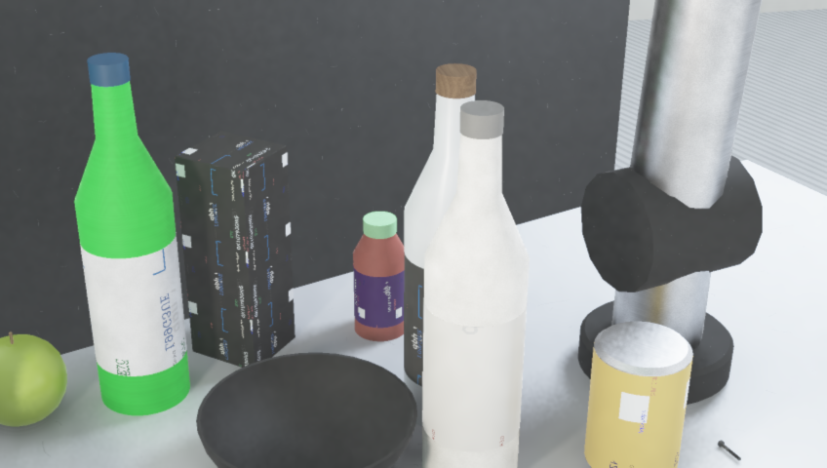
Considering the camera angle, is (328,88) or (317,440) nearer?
(317,440)

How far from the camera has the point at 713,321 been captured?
1.065m

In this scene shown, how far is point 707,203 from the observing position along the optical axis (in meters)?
0.948

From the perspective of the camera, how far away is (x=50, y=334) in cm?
134.5

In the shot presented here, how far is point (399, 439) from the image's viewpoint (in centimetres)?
92.1

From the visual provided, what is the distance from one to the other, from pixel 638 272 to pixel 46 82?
0.657m

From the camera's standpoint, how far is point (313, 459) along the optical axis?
931 millimetres

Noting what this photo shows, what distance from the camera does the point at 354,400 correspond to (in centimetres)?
97.6

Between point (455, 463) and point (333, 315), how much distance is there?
28.6 centimetres

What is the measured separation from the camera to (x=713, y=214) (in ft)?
3.122

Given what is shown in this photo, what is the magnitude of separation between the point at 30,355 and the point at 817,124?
2.945 meters

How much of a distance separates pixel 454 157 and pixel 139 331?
0.296 metres

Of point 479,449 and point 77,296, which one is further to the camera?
point 77,296

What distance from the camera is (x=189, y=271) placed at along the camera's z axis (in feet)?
3.400

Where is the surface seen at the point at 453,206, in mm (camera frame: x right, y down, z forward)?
(28, -20, 825)

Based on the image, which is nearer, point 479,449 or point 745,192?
point 479,449

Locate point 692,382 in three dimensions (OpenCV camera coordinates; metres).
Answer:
(0.237, 0.126, 0.994)
